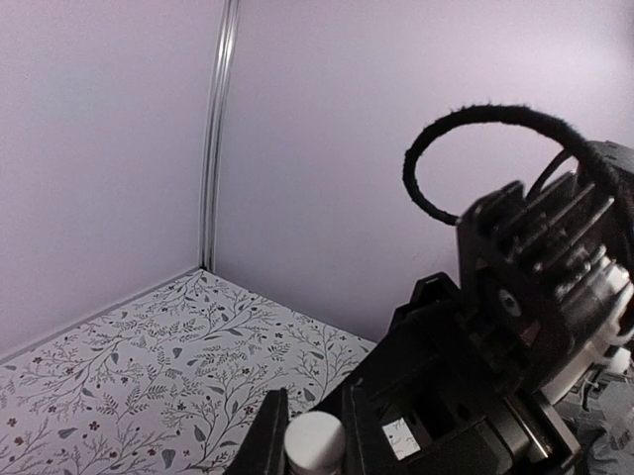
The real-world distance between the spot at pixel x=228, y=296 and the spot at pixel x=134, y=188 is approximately 0.328 metres.
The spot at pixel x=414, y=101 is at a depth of 0.593 metres.
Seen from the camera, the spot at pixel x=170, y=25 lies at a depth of 0.584 metres.
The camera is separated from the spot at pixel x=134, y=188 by 0.647 metres.
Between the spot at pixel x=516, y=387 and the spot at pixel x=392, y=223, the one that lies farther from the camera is the spot at pixel x=392, y=223.
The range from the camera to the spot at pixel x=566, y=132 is 0.075 metres.
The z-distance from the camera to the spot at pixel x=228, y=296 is 0.771 metres.
